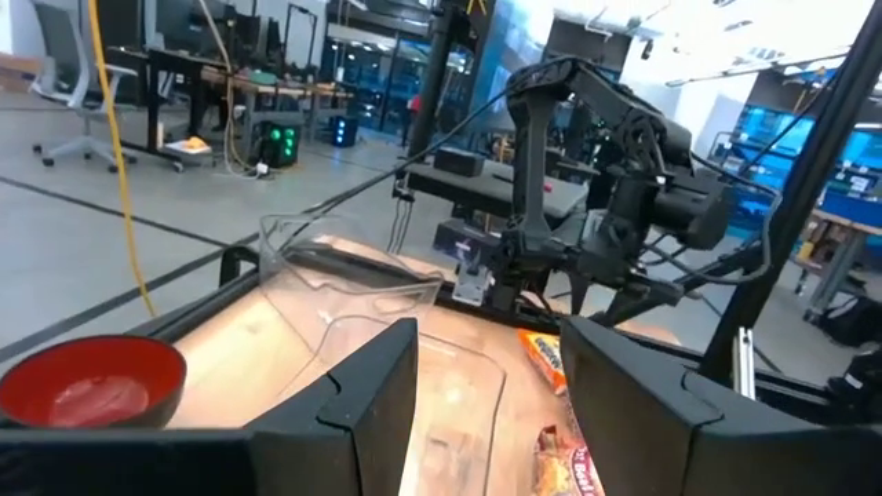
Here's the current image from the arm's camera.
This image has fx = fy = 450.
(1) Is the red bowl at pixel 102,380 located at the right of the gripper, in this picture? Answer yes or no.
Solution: No.
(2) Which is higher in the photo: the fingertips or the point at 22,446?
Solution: The fingertips.
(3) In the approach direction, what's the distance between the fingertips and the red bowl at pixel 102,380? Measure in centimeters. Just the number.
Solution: 20.7
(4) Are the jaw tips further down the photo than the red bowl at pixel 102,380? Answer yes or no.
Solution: No.
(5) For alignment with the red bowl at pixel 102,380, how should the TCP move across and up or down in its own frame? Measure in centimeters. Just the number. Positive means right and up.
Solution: (-29.2, -16.8)
